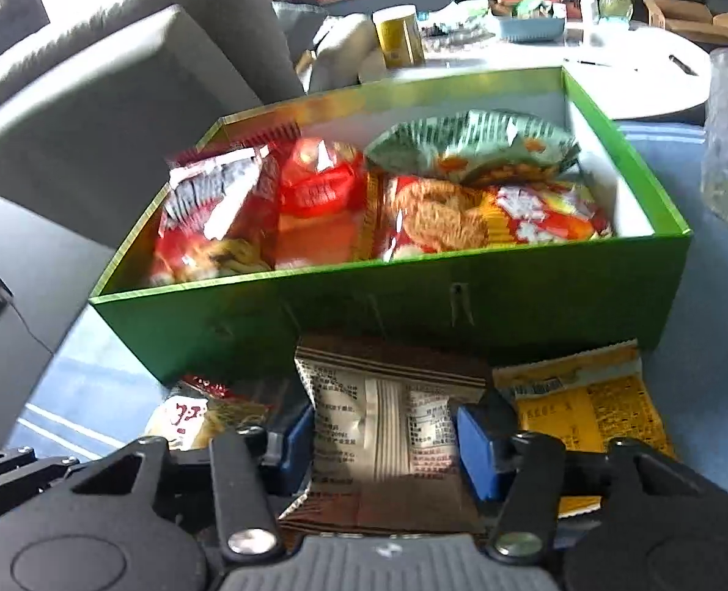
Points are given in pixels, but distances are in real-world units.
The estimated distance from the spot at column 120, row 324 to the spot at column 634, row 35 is 43.2 in.
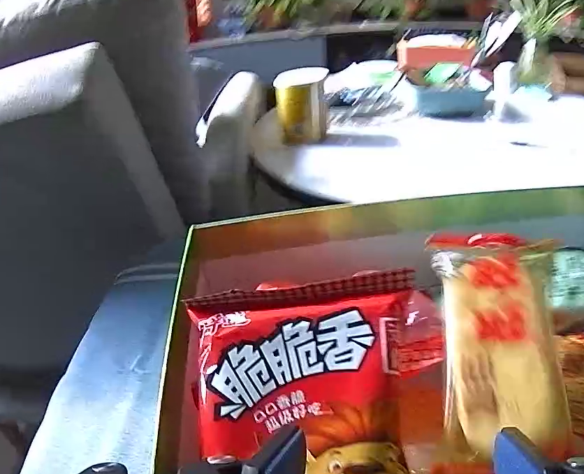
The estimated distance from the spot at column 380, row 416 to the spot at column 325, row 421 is 0.7 in.
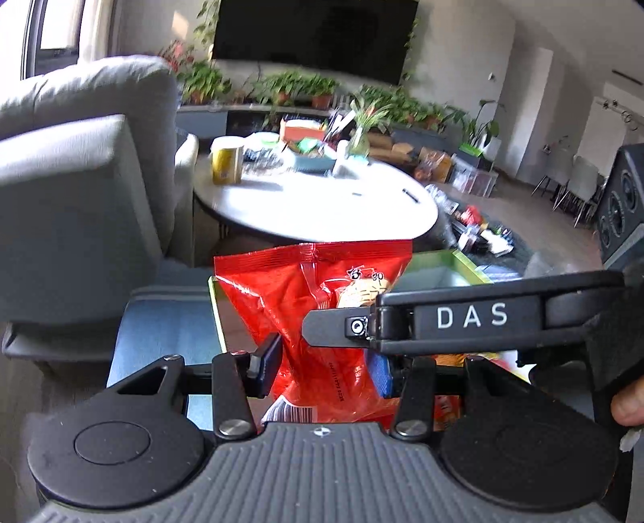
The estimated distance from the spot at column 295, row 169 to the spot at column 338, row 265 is 30.9 in.
